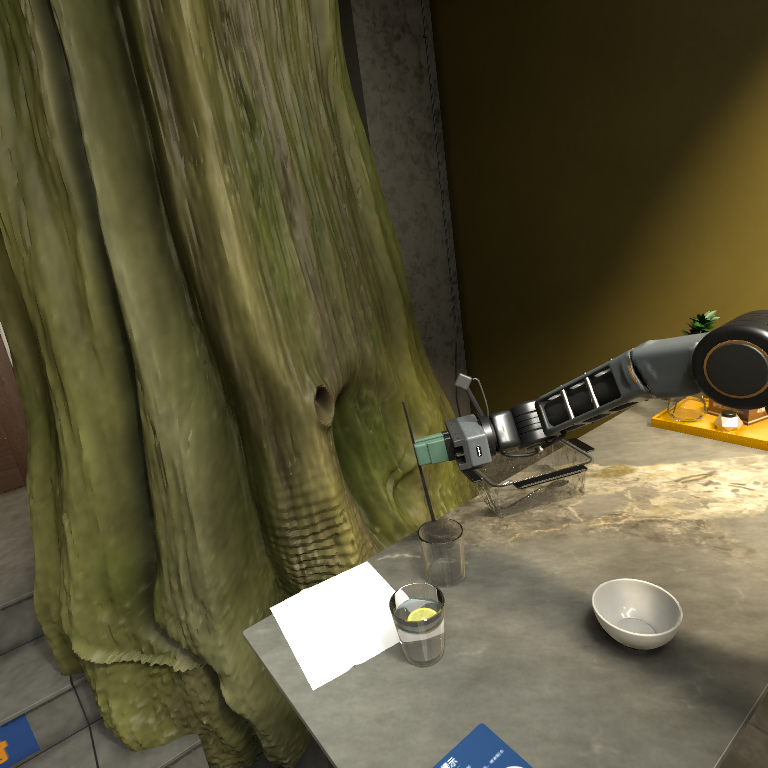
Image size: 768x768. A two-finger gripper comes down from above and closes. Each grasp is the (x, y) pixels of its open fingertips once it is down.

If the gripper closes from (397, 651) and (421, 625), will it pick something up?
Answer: Yes

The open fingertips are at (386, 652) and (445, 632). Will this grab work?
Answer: No

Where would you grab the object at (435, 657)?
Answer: [[391, 637], [452, 626]]

